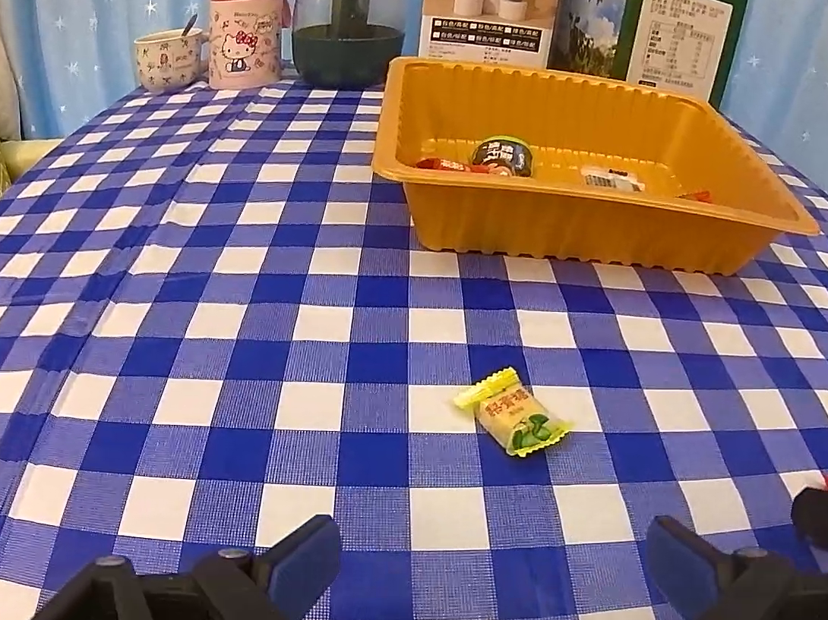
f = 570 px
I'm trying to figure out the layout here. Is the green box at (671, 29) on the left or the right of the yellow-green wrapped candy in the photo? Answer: right
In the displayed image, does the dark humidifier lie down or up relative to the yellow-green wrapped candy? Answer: up
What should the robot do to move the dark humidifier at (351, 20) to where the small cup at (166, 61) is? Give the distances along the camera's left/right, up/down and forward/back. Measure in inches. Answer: left: 8.6 inches / down: 1.1 inches / back: 0.8 inches
